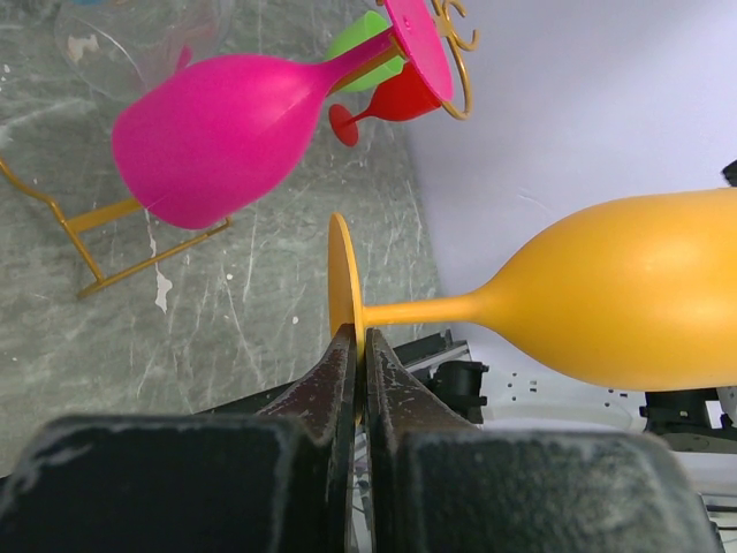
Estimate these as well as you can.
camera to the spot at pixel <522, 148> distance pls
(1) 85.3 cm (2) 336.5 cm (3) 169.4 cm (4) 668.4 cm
1
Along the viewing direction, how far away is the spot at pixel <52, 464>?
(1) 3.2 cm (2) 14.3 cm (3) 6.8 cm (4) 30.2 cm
1
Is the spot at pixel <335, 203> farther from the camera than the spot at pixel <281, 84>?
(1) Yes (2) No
1
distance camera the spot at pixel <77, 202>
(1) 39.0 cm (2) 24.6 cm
1
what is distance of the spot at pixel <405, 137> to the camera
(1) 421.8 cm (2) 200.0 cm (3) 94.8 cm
3
